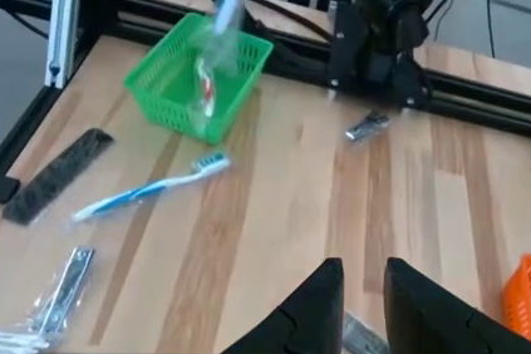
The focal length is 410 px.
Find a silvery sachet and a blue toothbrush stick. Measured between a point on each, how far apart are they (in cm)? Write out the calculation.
Silvery sachet: at (365, 345), depth ~ 38.1 cm
Blue toothbrush stick: at (151, 191), depth ~ 40.9 cm
Gap across the image ~ 25.7 cm
Depth gap = 40.9 - 38.1 = 2.8 cm
Straight-line distance = sqrt(gap across the image**2 + depth gap**2) = sqrt(25.7**2 + 2.8**2) = 25.9 cm
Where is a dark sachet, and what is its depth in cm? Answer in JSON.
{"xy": [59, 176], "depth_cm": 40.0}
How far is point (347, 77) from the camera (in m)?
0.550
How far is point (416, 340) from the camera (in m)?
0.078
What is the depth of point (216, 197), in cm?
43.1
